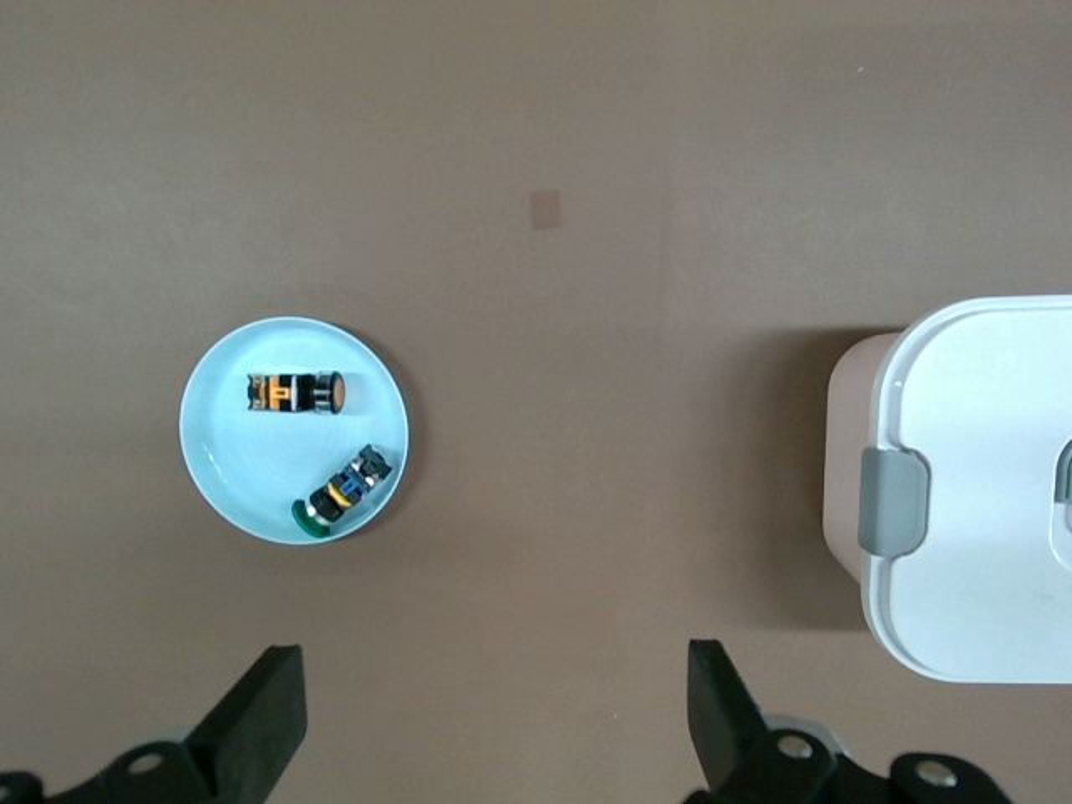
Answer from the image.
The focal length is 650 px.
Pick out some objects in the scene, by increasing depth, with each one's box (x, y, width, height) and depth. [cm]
- white plastic container: [824, 296, 248, 387]; 38.5 cm
- small toy vehicle: [248, 372, 97, 42]; 50.0 cm
- small toy vehicle: [291, 446, 101, 92]; 50.7 cm
- light blue plate: [179, 318, 230, 226]; 54.3 cm

